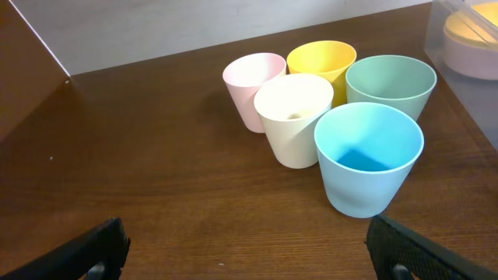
You're looking through the wrist camera. How would you move to aim straight at the yellow bowl seen at 324,58 in metres? Use a full sentence. Answer: Aiming the tool tip at the yellow bowl seen at 324,58 without moving forward requires 0.094 metres right and 0.024 metres up.
Can you tell me how I should move the hand, sideways, vertically and forward or back, to get to the container seen at 462,29 in metres? Use a full sentence. Answer: The displacement from the fingertips to the container seen at 462,29 in the end-effector frame is 0.244 metres right, 0.060 metres up and 0.244 metres forward.
